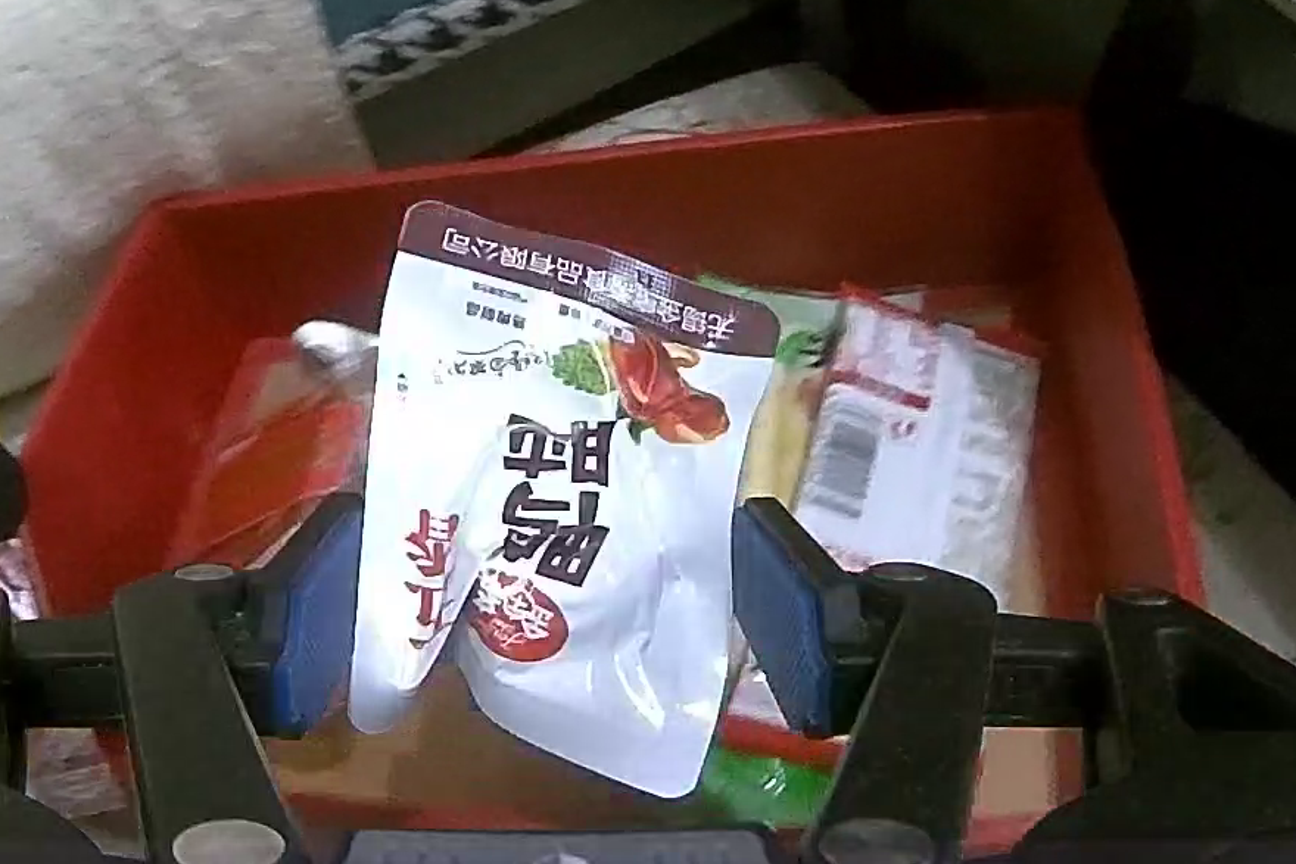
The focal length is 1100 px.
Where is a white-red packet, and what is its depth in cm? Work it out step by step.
Location: (566, 401)
Edges: (519, 737), (592, 246)
Apparent span = √((592 - 519)² + (737 - 246)²) = 496 px
Physical span ≈ 6.5 cm
Depth = focal length · physical span / apparent span = 1100 · 6.5 / 496 = 14.4 cm
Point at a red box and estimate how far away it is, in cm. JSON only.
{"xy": [959, 200], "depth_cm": 28.5}
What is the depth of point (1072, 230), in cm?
25.2
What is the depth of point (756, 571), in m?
0.122
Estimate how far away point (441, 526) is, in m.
0.132
